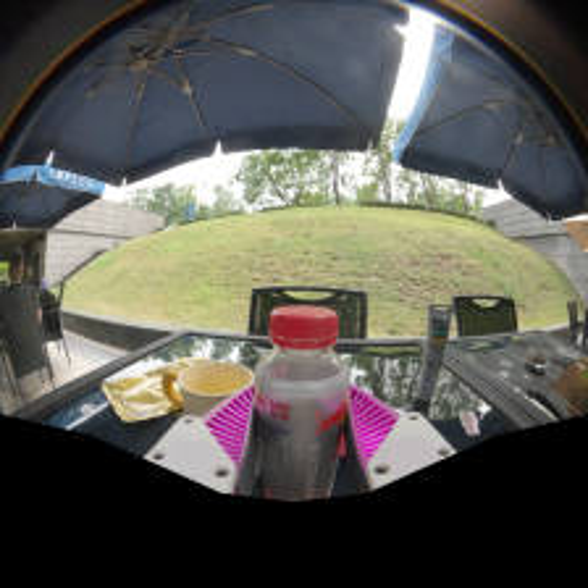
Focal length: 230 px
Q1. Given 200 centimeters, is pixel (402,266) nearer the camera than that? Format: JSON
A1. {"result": false}

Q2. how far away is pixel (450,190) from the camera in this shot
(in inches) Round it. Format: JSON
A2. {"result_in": 137}

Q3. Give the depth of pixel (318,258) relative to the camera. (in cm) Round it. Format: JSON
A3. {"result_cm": 370}

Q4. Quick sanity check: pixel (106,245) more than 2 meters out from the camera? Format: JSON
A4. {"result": true}

